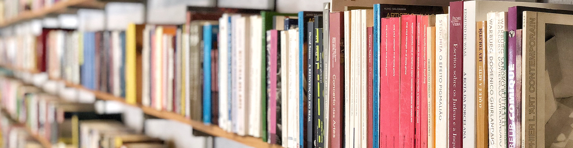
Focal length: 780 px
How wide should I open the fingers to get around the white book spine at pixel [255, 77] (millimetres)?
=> 23 millimetres, roughly.
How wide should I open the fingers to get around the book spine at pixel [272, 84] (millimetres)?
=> 18 millimetres, roughly.
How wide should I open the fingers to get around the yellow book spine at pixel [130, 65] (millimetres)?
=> 30 millimetres, roughly.
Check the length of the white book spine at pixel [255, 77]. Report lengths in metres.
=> It measures roughly 0.247 metres.
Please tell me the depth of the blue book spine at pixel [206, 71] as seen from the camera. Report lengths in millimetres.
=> Estimated at 1752 millimetres.
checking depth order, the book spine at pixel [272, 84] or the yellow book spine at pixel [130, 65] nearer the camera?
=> The nearer one is the book spine.
